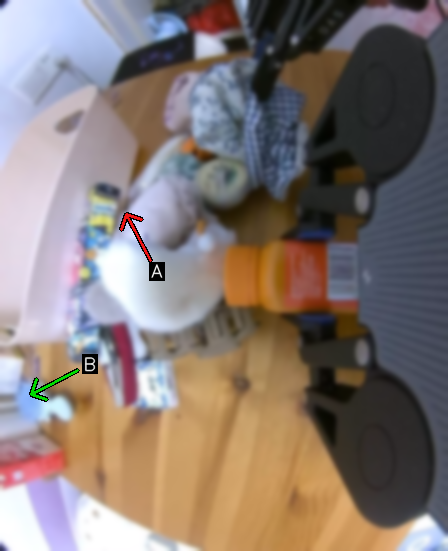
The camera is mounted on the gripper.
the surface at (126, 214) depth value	8.7 inches
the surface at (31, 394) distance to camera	10.3 inches
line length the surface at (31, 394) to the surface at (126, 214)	11.8 inches
